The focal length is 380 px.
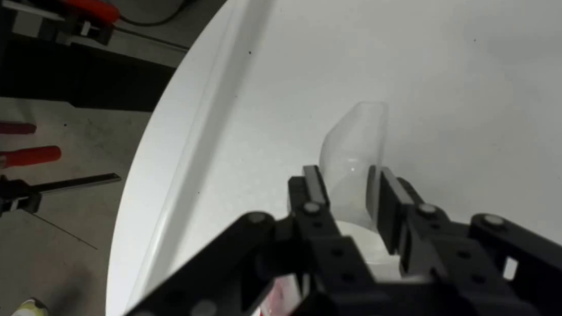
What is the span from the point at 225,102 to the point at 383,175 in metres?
0.206

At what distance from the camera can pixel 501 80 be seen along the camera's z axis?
0.894 feet

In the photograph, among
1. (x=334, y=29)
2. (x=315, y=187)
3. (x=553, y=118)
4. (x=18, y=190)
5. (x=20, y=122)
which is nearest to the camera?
(x=315, y=187)

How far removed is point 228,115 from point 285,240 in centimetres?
23.8

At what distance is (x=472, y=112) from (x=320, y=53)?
0.126 m

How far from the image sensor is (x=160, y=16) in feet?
3.835

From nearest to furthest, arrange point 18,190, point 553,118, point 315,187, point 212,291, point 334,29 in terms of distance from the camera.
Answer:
1. point 212,291
2. point 315,187
3. point 553,118
4. point 334,29
5. point 18,190

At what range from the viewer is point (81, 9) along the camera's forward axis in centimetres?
35.0

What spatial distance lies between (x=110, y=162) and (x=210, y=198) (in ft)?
3.717

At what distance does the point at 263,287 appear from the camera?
0.396 feet

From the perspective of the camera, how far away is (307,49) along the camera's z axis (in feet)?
1.037

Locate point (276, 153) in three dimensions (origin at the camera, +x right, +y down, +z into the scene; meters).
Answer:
(-0.004, -0.004, 0.333)

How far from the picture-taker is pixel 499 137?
27.6 centimetres

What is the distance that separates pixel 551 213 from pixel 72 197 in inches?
59.62

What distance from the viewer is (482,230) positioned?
118 mm

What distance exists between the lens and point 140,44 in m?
1.216

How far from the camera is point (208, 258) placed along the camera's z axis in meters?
0.099

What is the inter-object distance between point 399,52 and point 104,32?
0.889 ft

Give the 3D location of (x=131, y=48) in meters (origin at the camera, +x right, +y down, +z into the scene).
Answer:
(-0.496, -0.365, 1.231)

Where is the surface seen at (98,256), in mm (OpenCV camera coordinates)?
(-680, 370, 1398)

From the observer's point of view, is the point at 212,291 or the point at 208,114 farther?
the point at 208,114

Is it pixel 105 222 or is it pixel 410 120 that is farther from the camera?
pixel 105 222

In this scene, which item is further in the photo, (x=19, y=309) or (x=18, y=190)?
(x=19, y=309)
